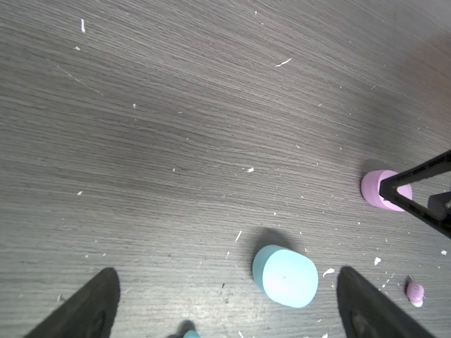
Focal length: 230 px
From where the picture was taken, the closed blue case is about 187 mm away.
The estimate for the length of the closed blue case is 61 mm.
